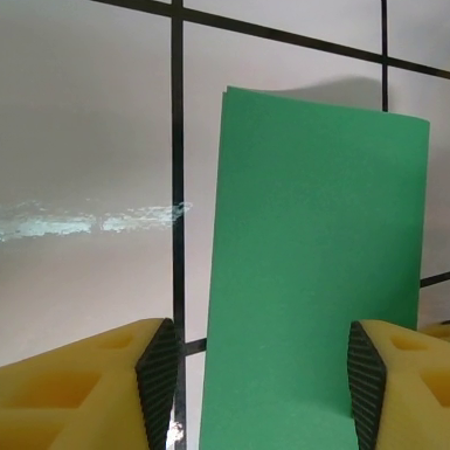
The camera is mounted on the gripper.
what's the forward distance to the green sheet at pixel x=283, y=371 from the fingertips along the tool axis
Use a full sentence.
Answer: Ignoring sideways offset, the green sheet at pixel x=283, y=371 is ahead of the fingertips along the approach axis by 4.2 centimeters.
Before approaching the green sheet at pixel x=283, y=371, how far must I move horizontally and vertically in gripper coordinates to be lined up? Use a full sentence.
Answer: To center the green sheet at pixel x=283, y=371 on the tool axis, the gripper moves 0.8 centimeters right and 5.9 centimeters down.
